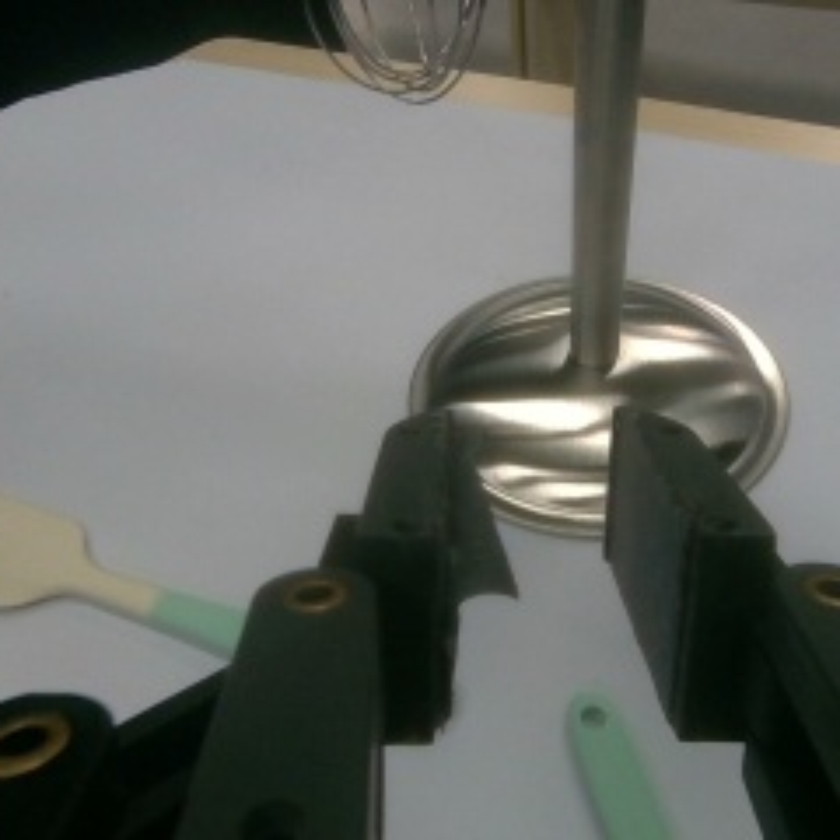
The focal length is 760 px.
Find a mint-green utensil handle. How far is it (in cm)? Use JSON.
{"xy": [607, 757], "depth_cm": 20.4}
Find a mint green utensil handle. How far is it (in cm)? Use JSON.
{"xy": [204, 621], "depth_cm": 25.0}
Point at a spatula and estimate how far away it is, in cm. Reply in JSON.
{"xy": [5, 561], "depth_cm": 27.5}
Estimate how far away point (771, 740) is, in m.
0.072
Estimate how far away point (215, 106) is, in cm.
53.4
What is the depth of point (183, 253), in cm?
40.8
